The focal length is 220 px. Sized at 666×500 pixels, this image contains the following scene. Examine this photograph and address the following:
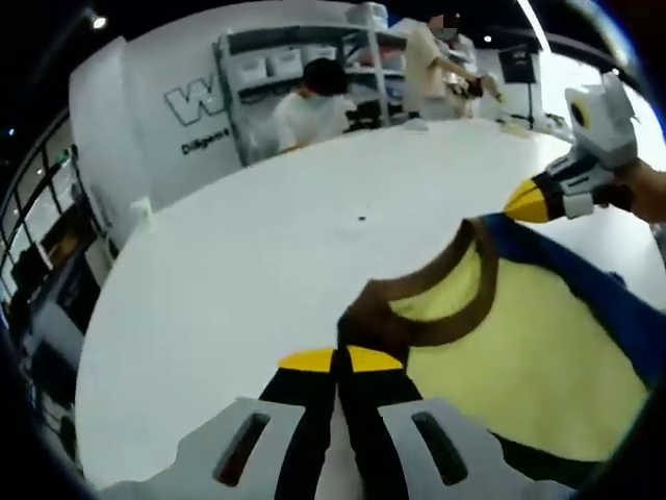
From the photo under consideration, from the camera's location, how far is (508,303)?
0.134 metres

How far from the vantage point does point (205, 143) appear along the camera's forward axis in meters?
1.762

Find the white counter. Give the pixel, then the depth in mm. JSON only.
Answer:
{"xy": [261, 261], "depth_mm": 235}

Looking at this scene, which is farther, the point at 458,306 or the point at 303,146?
the point at 303,146

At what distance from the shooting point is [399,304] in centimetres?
15.5

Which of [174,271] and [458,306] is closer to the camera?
[458,306]

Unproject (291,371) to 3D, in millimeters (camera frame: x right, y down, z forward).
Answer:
(-19, 50, 81)

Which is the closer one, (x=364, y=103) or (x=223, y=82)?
(x=223, y=82)

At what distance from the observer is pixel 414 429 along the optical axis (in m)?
0.046

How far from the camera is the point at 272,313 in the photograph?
176 millimetres

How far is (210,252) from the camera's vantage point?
0.270 meters

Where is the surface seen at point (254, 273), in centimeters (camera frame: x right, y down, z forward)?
(-8.8, 2.4, 22.1)

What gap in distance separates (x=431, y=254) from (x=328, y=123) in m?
1.083

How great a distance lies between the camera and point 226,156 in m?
1.949

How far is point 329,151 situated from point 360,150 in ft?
0.338

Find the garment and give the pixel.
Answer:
[520,353]

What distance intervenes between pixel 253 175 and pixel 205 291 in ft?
1.428

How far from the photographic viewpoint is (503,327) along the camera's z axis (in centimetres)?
12.1

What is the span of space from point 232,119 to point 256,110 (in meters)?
0.270
